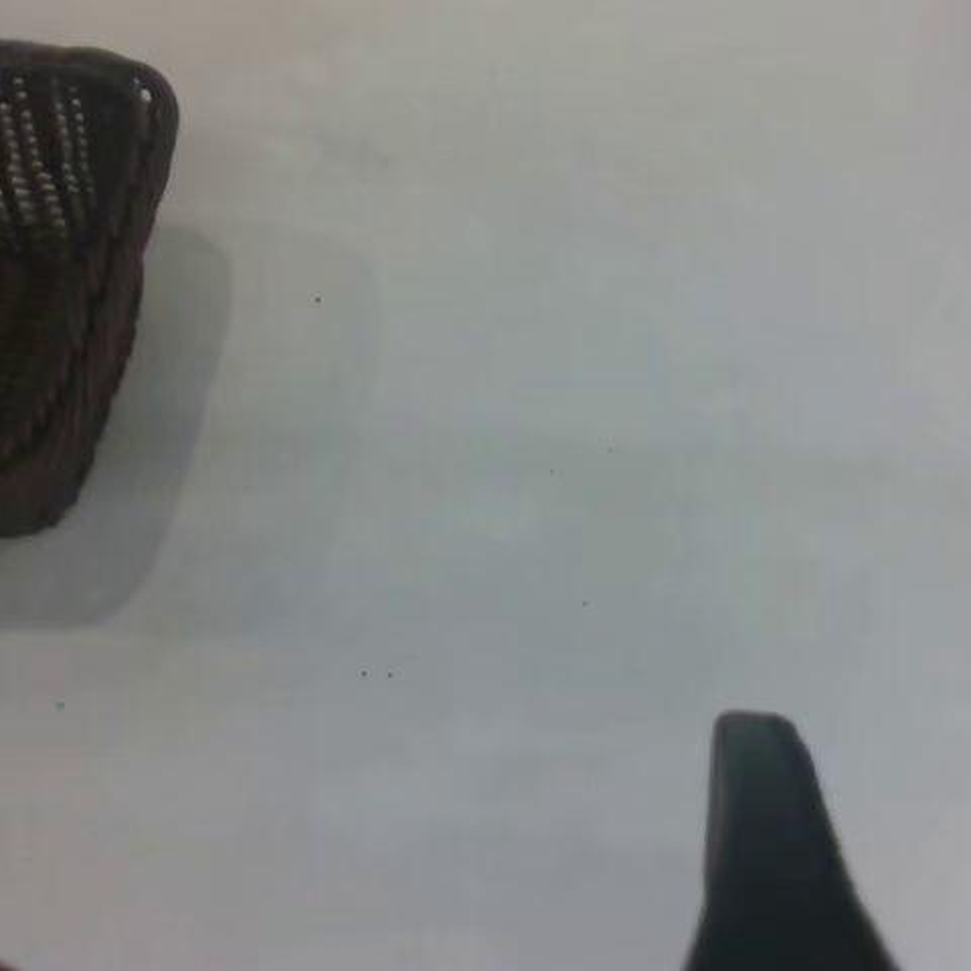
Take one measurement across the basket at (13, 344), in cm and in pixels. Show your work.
True size ≈ 18.6 cm
Edge pixels: (25, 43), (25, 535)
Apparent size = 535 - 43 = 492 px
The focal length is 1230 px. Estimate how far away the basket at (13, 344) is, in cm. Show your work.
Distance = focal length · true size / apparent size = 1230 · 18.6 / 492 = 46.5 cm
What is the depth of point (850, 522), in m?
0.49
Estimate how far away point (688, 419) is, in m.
0.52
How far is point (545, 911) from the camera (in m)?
0.41
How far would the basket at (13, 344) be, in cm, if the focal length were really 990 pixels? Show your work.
Distance = focal length · true size / apparent size = 990 · 18.6 / 492 = 37.4 cm
